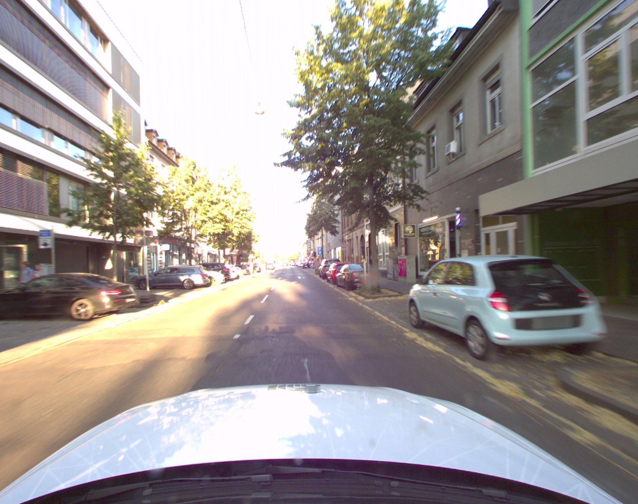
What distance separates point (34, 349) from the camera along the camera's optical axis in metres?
5.99

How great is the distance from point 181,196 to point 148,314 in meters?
12.7

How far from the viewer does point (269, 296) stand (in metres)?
14.9

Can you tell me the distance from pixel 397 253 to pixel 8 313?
19.1 meters

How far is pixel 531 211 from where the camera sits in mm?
9712

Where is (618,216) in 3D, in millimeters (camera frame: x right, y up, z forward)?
(8319, 965, 10022)

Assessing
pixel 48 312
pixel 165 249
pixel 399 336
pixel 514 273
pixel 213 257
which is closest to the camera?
pixel 514 273

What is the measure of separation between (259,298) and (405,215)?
1056cm

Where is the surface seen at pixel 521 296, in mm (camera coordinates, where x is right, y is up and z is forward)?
(2830, -620, 4894)

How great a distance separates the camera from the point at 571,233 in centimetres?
981

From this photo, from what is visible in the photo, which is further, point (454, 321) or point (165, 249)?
point (165, 249)

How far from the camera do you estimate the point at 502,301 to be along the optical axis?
488 centimetres

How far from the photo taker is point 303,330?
7235mm

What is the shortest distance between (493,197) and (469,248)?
14.0ft

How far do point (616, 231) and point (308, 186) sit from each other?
30.4 feet

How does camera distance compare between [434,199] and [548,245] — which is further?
[434,199]

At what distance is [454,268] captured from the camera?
19.7 feet

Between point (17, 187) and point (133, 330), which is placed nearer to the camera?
point (133, 330)

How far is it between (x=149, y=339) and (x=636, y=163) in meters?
9.22

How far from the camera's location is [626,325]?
22.1 feet

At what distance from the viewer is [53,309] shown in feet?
29.4

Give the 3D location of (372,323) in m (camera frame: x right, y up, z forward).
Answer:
(1.27, -1.74, 8.10)

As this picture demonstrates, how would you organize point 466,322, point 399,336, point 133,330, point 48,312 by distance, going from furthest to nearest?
point 48,312
point 133,330
point 399,336
point 466,322
